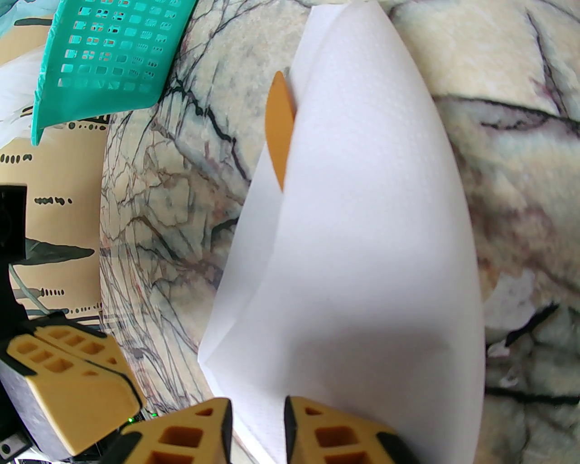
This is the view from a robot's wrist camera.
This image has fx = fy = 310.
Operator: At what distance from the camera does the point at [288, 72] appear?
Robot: About 4.3 inches.
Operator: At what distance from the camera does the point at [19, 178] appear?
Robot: About 16.5 inches.
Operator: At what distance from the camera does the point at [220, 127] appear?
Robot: About 5.8 inches.
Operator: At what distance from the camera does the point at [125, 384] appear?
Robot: About 3.4 inches.
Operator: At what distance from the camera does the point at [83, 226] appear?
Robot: About 20.5 inches.
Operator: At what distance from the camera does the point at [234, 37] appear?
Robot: About 5.5 inches.
